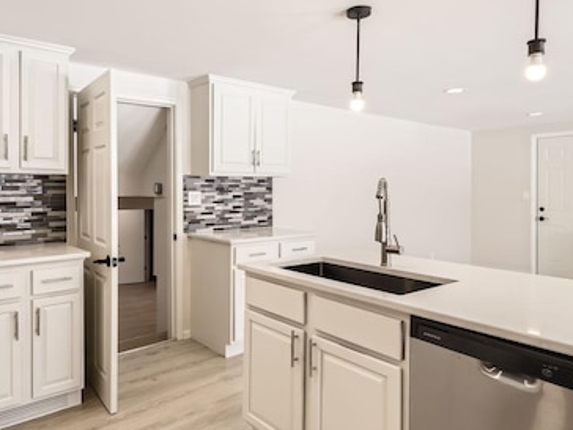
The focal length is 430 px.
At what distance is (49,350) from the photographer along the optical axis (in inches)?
94.3

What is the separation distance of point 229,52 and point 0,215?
1896mm

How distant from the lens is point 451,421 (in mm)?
1452

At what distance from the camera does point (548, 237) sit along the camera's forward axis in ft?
20.9

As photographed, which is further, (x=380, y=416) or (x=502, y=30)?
(x=502, y=30)

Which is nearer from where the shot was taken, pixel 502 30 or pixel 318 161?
pixel 502 30

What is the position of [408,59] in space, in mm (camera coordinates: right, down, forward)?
(879, -1143, 3221)

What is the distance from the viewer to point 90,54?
289 centimetres

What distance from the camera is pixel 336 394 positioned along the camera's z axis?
1.79m

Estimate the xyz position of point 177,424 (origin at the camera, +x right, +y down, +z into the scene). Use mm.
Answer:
(-627, 1184, 2436)

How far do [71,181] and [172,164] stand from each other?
34.1 inches

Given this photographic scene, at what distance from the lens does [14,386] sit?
2281 millimetres

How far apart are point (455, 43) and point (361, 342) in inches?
84.7

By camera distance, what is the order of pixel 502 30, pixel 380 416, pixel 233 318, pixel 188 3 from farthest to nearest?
pixel 233 318 → pixel 502 30 → pixel 188 3 → pixel 380 416

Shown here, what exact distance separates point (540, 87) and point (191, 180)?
332 cm

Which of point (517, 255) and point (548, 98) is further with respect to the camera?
point (517, 255)

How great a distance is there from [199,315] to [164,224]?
0.88 meters

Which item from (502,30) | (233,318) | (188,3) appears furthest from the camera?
(233,318)

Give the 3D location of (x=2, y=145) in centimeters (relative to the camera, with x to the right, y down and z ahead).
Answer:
(-175, -43, 252)

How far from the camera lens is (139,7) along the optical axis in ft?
7.16

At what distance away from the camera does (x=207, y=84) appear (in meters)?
3.53

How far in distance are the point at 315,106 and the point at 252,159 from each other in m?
1.38

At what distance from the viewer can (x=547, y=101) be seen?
4830 millimetres
